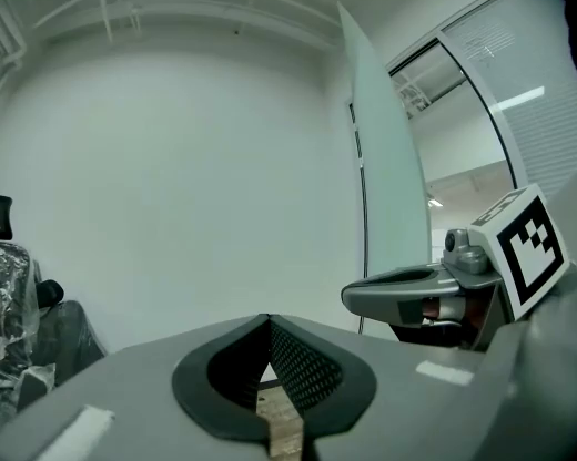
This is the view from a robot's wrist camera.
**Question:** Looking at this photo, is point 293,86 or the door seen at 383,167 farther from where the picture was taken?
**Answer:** point 293,86

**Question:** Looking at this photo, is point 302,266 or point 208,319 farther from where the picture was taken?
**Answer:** point 302,266

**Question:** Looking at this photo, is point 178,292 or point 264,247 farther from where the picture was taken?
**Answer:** point 264,247

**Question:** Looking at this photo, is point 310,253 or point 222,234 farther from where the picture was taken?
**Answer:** point 310,253

